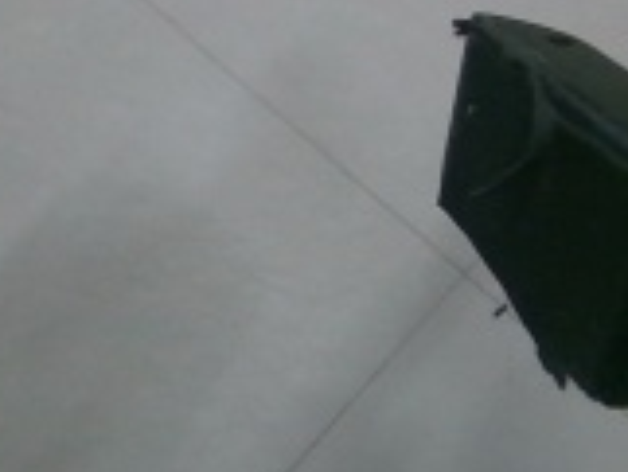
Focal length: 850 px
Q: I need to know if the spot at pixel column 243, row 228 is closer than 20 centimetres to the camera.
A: Yep
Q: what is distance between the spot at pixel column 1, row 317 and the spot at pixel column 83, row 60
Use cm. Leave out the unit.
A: 4.6
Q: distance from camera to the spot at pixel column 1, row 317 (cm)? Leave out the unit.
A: 12.1
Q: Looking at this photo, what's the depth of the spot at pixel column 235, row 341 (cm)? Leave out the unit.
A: 12.7
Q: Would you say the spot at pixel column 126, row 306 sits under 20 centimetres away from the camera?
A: Yep
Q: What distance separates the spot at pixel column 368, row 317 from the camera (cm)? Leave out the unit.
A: 13.2
